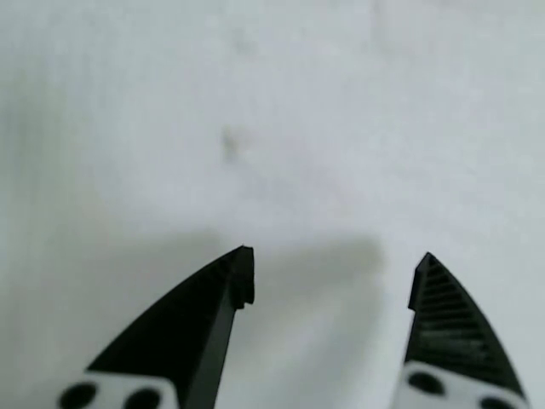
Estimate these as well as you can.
Prompt: What's the distance to the spot at (496,112) from the camera position? (in centimeters) Round it.
Response: In camera coordinates, the spot at (496,112) has a depth of 14 cm.

Prompt: Say whether the spot at (123,291) is located less than 8 cm from the camera that shot this. Answer yes or no.
Response: No

Prompt: What distance is the spot at (442,303) from the camera at? (in centimeters) Round it.
Response: The range from the camera to the spot at (442,303) is 10 cm.

Prompt: Is the spot at (216,164) more distant from the camera than 6 cm? Answer yes or no.
Response: Yes

Prompt: The spot at (21,250) is how far from the camera? (in centimeters) Round it.
Response: Relative to the camera, the spot at (21,250) sits at a depth of 14 cm.

Prompt: The spot at (312,85) and the spot at (21,250): distance? (in centimeters) Round it.
Response: The straight-line distance between the spot at (312,85) and the spot at (21,250) is 12 cm.

Prompt: If I drew a straight line from the spot at (123,291) to the spot at (496,112), how long would it be? (in centimeters) Round it.
Response: distance from the spot at (123,291) to the spot at (496,112) is roughly 15 cm

